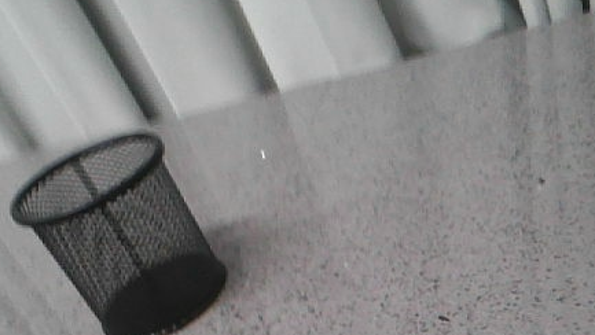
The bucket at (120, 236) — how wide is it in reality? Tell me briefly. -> The true width of the bucket at (120, 236) is 2.9 inches.
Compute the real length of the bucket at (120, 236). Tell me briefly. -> Measured along its longest side, the bucket at (120, 236) is about 4.9 inches.
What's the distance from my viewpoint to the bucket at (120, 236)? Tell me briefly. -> Along the camera's viewing axis, the bucket at (120, 236) is 14.0 inches out.
